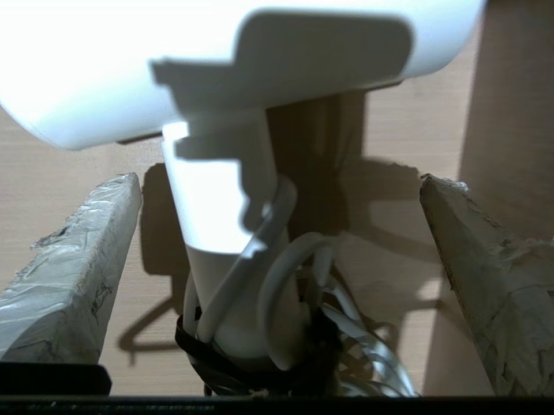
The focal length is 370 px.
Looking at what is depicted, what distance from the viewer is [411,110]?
15.0 centimetres

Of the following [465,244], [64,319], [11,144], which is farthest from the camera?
[11,144]

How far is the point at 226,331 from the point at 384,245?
3.36 inches

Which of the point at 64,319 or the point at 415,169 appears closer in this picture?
the point at 64,319

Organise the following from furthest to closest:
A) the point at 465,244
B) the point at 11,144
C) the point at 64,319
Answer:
1. the point at 11,144
2. the point at 465,244
3. the point at 64,319

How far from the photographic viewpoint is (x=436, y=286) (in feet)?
0.58

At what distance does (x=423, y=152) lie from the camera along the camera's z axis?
0.16 metres

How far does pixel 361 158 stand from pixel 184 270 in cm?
9.1

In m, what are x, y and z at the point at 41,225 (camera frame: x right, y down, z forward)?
(-0.102, 0.008, 0.153)

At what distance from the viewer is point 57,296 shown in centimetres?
7.3

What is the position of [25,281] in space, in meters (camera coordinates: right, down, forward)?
(-0.055, 0.016, 0.076)

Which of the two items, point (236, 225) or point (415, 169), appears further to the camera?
point (415, 169)

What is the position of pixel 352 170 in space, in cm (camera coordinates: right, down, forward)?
(3.1, -1.5, 15.6)

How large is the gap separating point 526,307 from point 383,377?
0.12m

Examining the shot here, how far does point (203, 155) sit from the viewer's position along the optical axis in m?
0.10

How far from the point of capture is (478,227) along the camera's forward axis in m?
0.10

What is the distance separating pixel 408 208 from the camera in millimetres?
163

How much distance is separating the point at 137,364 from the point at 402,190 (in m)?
0.15

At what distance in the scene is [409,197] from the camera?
6.37 inches

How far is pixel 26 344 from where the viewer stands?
0.06 metres

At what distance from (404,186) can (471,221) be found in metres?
0.06

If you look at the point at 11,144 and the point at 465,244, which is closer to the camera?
the point at 465,244
